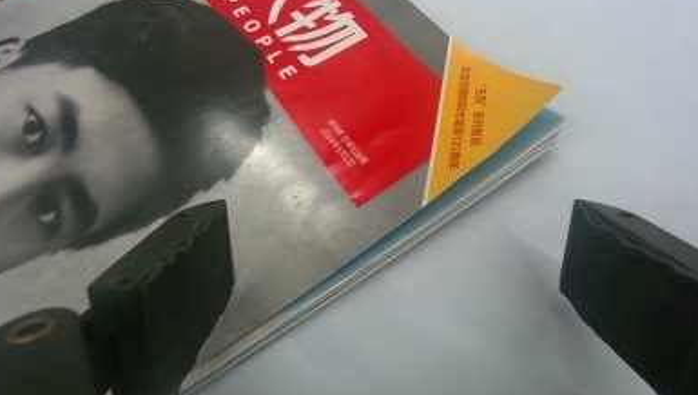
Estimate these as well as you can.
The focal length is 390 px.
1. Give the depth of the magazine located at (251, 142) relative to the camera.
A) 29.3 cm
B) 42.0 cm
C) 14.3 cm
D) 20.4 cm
C
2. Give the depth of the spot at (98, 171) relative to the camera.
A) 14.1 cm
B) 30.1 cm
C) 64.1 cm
A
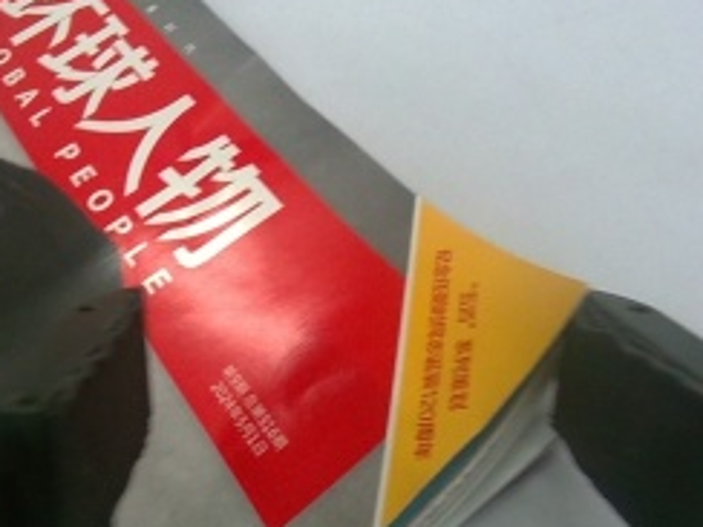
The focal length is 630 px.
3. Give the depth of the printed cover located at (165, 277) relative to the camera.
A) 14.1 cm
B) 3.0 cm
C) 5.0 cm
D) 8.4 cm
A
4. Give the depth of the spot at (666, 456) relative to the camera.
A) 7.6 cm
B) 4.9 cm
A
